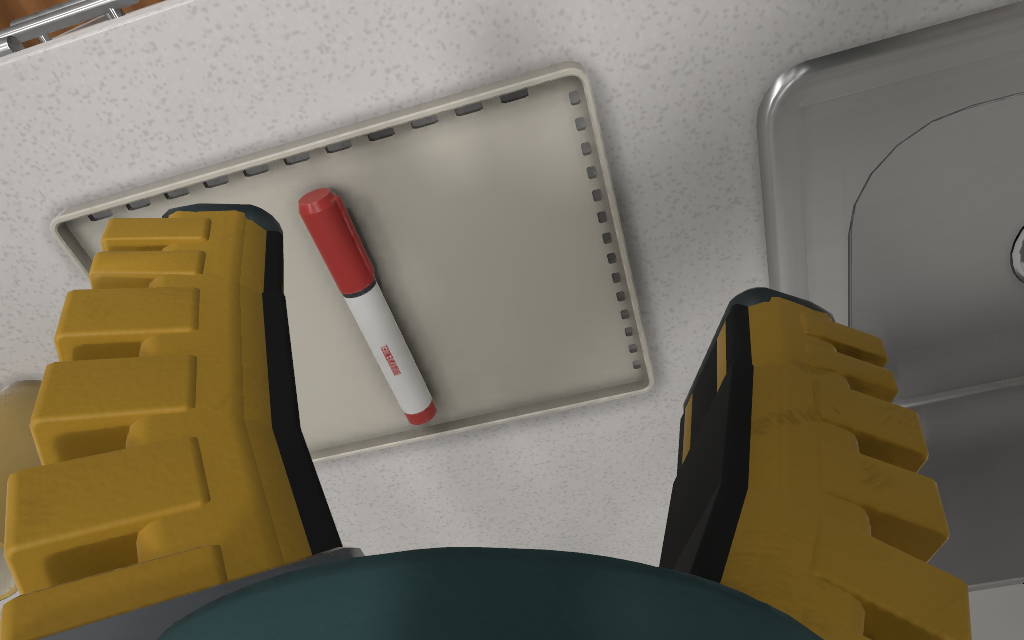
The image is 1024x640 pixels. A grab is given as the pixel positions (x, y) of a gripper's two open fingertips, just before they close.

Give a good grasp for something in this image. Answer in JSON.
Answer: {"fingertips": [[363, 83], [387, 160]]}

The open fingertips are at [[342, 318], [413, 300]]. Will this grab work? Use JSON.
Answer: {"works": true}

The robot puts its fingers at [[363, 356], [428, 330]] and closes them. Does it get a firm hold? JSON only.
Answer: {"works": true}

